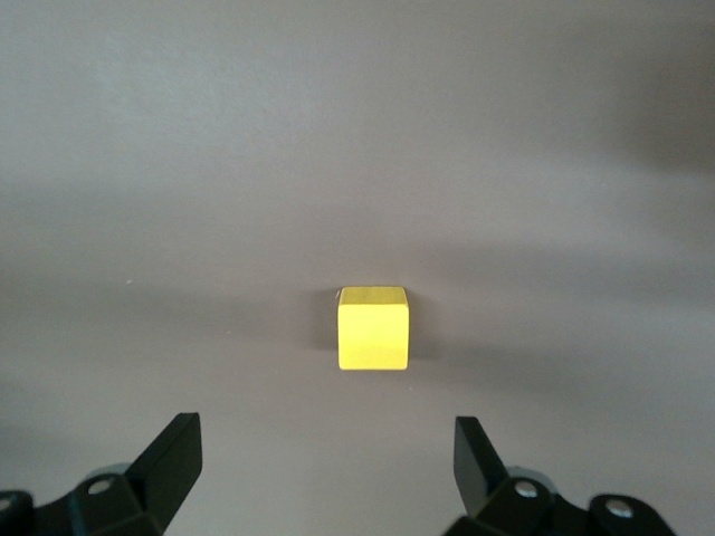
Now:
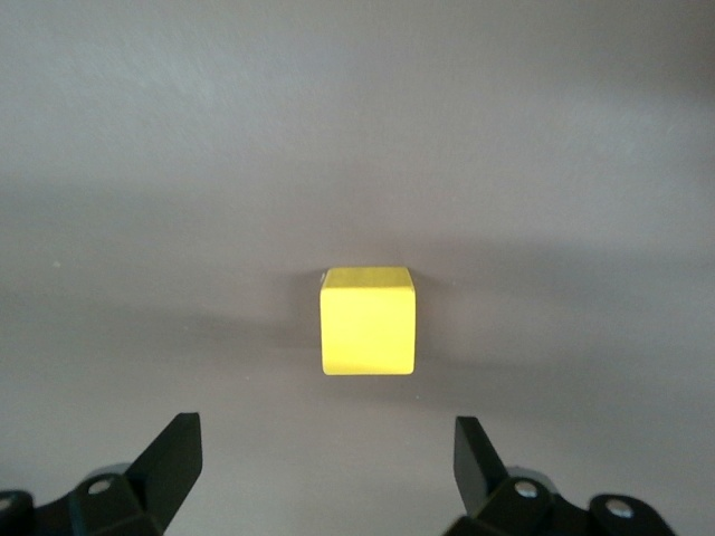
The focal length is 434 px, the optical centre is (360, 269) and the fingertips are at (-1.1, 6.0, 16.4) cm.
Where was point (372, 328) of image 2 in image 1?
[377, 334]
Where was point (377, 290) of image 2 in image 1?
[380, 306]
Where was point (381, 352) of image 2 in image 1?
[383, 354]
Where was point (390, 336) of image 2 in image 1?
[390, 341]
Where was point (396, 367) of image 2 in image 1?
[394, 365]
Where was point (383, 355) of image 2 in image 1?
[385, 356]
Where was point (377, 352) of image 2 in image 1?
[380, 353]
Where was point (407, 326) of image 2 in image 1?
[402, 333]
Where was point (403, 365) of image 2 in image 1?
[400, 363]
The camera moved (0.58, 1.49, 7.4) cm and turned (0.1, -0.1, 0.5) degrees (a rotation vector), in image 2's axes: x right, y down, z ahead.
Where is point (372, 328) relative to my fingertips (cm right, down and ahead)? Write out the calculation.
In image 1: (377, 334)
Lens distortion: small
With the camera's turn undone = (377, 334) rotated by (-0.1, 0.1, -0.5) degrees = (378, 335)
Parallax in y = 335 − 328 = 7 px, too small to triangulate
Estimated depth ≈ 22.7 cm
Right of the camera = (x − centre x) × depth ÷ focal length = (372 − 360) × 22.7 ÷ 434 = 0.6 cm
Down from the camera = (y − centre y) × depth ÷ focal length = (328 − 269) × 22.7 ÷ 434 = 3.1 cm
From the fingertips = (right, down, depth) − fingertips = (0.6, 3.1, 22.7) − (-1.1, 6.0, 16.4) = (1.7, -2.9, 6.3) cm
Is that point where the fingertips would close? no
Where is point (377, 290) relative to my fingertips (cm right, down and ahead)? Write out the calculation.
In image 1: (380, 306)
Lens distortion: small, but the shift is too small to rely on once the turn is undone
Estimated depth ≈ 22.3 cm
Right of the camera = (x − centre x) × depth ÷ focal length = (377 − 360) × 22.3 ÷ 434 = 0.9 cm
Down from the camera = (y − centre y) × depth ÷ focal length = (290 − 269) × 22.3 ÷ 434 = 1.1 cm
From the fingertips = (right, down, depth) − fingertips = (0.9, 1.1, 22.3) − (-1.1, 6.0, 16.4) = (2.0, -4.9, 5.9) cm
Is that point where the fingertips would close? no
